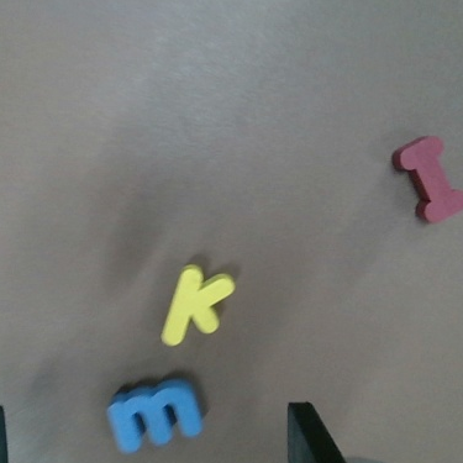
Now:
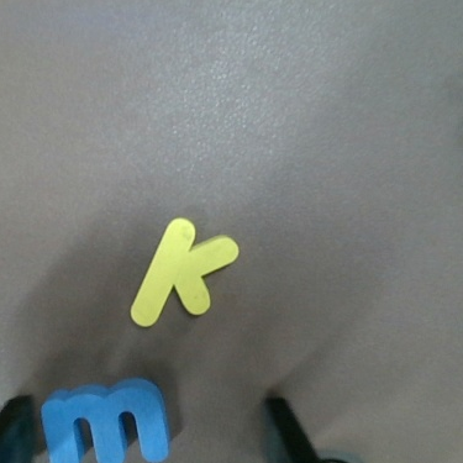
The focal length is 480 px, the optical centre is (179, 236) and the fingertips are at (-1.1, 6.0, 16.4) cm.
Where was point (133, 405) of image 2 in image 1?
[172, 399]
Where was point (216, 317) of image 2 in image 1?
[223, 333]
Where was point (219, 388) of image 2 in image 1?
[231, 380]
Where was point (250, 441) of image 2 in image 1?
[257, 415]
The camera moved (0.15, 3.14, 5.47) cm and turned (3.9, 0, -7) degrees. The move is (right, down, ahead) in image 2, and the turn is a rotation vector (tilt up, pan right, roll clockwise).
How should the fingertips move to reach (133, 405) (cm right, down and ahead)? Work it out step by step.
In image 1: (172, 399)
Lens distortion: small
Corrected for the turn = (172, 399) rotated by (-3.9, 0, 7) degrees = (149, 434)
Shift in y = 434 - 405 = 29 px
Pixels from centre = 434 - 236 = 198 px
Depth = (focal length * move down - pixels from centre * move ahead) / shift = (480 * 3.14 - 198 * 5.47) / 29 = (1507.2 - 1083.06) / 29 = 424.14 / 29 = 14.6 cm
Right of the camera = (x - centre x) * depth / focal length = (133 - 179) * 14.6 / 480 = -1.4 cm
Down from the camera = (y - centre y) * depth / focal length = (405 - 236) * 14.6 / 480 = 5.1 cm
Offset = (right, down, depth) - fingertips = (-1.4, 5.1, 14.6) - (-1.1, 6.0, 16.4) = (-0.3, -0.9, -1.8) cm
Between the fingers? yes
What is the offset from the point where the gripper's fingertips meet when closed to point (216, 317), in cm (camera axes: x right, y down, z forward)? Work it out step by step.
In image 1: (223, 333)
Lens distortion: small
Corrected for the turn = (223, 333) rotated by (-3.9, 0, 7) degrees = (209, 372)
Shift in y = 372 - 317 = 55 px
Pixels from centre = 372 - 236 = 136 px
Depth = (focal length * move down - pixels from centre * move ahead) / shift = (480 * 3.14 - 136 * 5.47) / 55 = (1507.2 - 743.92) / 55 = 763.28 / 55 = 13.9 cm
Right of the camera = (x - centre x) * depth / focal length = (216 - 179) * 13.9 / 480 = 1.1 cm
Down from the camera = (y - centre y) * depth / focal length = (317 - 236) * 13.9 / 480 = 2.3 cm
Offset = (right, down, depth) - fingertips = (1.1, 2.3, 13.9) - (-1.1, 6.0, 16.4) = (2.2, -3.7, -2.5) cm
Between the fingers? no
